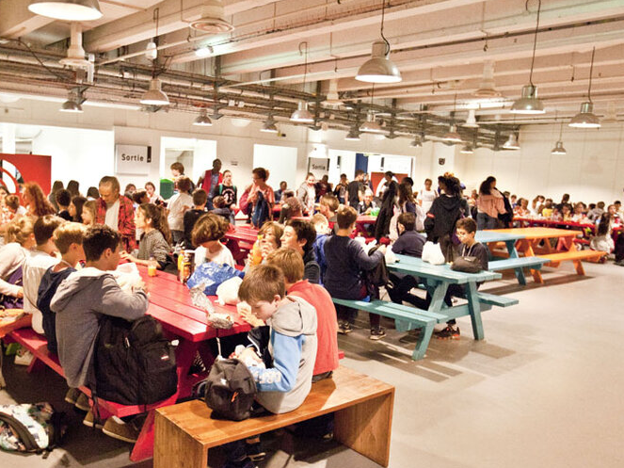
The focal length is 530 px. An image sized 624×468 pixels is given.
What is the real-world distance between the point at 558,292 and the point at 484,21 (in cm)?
445

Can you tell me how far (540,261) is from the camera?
8776mm

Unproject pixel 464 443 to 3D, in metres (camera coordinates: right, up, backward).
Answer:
(0.99, -1.38, -3.60)

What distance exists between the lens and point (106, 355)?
2751 mm

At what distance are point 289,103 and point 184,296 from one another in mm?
10902

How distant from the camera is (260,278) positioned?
8.53ft

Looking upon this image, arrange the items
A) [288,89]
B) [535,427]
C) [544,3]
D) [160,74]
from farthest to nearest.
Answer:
[288,89]
[160,74]
[544,3]
[535,427]

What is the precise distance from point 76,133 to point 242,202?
7127 mm

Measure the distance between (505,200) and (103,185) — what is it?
767 cm

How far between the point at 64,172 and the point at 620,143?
18.9 meters

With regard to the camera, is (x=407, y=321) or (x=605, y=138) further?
(x=605, y=138)

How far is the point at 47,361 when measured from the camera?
3.22m

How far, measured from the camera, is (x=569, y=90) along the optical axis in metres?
13.4

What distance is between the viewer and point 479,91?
23.5 ft

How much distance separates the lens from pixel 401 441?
356 centimetres

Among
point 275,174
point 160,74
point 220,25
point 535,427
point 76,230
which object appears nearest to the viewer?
point 76,230

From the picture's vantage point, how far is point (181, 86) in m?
11.1

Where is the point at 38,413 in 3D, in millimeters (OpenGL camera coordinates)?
(-1684, -1106, -3085)

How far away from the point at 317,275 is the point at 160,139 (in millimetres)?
11463

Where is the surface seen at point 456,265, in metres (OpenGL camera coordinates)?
(1.45, -0.32, -5.64)

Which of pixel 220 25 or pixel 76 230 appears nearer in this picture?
pixel 76 230

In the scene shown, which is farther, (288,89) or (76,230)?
(288,89)

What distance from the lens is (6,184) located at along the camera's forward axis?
36.3ft
